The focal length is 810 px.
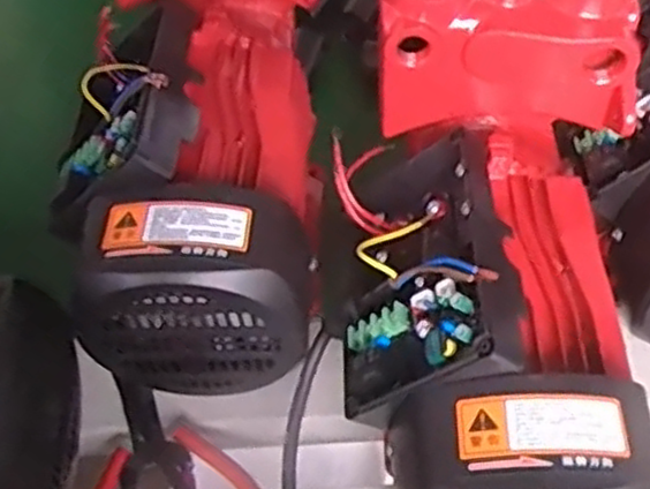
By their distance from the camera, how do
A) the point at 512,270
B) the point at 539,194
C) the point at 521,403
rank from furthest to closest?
1. the point at 539,194
2. the point at 512,270
3. the point at 521,403

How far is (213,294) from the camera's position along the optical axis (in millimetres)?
377

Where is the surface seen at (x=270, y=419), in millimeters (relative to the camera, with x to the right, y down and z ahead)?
(-31, 100, 468)

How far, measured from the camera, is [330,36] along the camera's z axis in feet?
2.03

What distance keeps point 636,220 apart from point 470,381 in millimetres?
163

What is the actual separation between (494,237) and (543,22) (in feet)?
0.33

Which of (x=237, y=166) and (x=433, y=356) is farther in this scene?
(x=237, y=166)

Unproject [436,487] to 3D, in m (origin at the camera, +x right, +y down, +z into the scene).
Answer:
(0.044, 0.096, 0.320)

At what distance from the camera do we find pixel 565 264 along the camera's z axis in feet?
1.27

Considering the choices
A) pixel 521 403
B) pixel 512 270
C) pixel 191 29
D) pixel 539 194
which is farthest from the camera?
pixel 191 29

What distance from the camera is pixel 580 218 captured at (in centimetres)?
41.1

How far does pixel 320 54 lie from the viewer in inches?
24.08

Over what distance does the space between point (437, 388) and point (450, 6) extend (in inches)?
6.52

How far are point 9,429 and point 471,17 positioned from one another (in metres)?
0.28

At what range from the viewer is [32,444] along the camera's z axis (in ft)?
1.30

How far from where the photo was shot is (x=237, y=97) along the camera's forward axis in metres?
0.46

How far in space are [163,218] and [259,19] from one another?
0.18 meters

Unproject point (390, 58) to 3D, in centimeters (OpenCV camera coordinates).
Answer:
(3.0, -8.4, 36.3)

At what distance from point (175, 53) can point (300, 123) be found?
78 mm

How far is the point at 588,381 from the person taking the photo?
1.096 ft

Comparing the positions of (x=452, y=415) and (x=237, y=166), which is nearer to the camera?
(x=452, y=415)

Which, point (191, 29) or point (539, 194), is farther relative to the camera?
point (191, 29)

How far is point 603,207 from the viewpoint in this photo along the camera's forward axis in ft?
1.41
